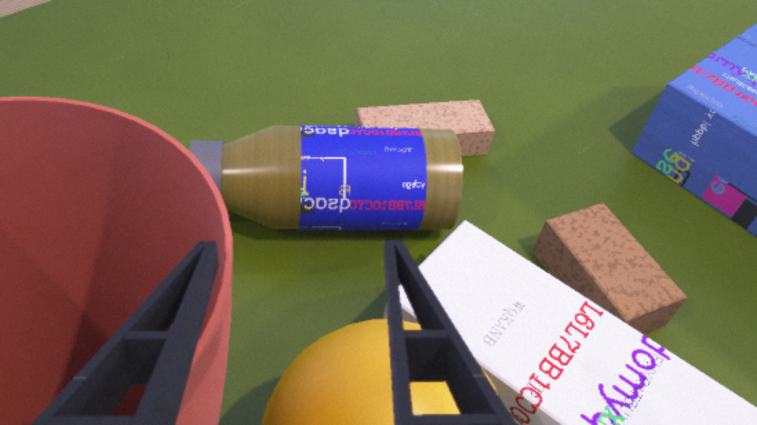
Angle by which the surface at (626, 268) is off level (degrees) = 0 deg
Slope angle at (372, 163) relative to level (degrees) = 28 deg
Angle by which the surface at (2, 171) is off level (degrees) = 86 deg
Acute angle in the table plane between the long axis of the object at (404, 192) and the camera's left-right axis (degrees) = 6 deg
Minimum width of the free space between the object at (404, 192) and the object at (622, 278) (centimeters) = 3.8cm
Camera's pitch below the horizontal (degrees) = 48 deg
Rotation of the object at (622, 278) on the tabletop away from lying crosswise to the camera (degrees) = 65 deg
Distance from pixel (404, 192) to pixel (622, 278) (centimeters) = 9.3cm
